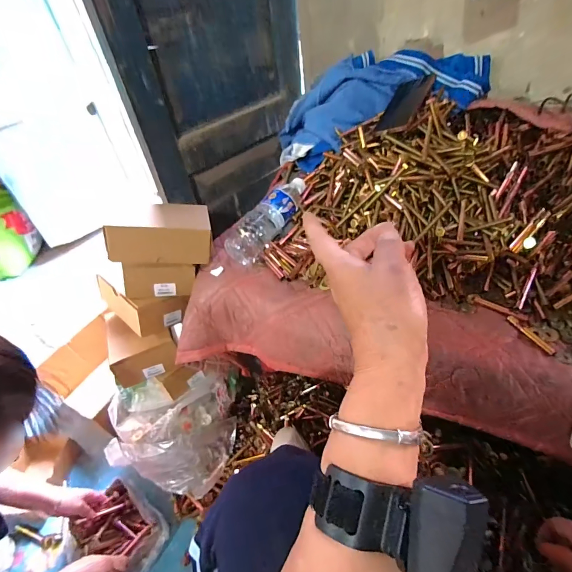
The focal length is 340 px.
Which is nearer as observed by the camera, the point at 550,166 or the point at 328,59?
the point at 550,166

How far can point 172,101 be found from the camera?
0.763 m

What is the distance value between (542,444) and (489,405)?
8.6 centimetres

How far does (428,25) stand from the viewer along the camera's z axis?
0.704 meters

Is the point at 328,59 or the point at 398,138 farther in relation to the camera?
the point at 328,59

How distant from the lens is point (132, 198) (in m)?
1.655

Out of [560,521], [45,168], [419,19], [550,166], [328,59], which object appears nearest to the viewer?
[560,521]

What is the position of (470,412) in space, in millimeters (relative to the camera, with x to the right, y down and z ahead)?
(278, 192, 487)

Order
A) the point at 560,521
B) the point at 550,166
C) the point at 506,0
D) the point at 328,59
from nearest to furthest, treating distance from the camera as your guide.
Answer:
the point at 560,521, the point at 550,166, the point at 506,0, the point at 328,59

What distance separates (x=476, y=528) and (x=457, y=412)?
0.391 metres

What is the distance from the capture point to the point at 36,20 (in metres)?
1.230

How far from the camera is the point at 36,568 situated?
73.2 cm

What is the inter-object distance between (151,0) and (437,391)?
0.851 meters

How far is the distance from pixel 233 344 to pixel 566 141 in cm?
69.6

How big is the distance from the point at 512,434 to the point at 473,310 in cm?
19.2

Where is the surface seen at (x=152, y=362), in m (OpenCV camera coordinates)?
(-0.272, 0.160, 0.709)

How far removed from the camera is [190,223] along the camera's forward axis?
674 mm

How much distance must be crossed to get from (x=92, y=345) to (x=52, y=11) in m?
1.135

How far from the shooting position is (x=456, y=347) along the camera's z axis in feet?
1.613

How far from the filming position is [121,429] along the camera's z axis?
0.774 metres

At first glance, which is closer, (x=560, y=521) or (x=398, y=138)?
(x=560, y=521)

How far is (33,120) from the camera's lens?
130.5cm

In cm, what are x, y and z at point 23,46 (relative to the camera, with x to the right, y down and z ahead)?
(-86.8, -79.0, 122.8)
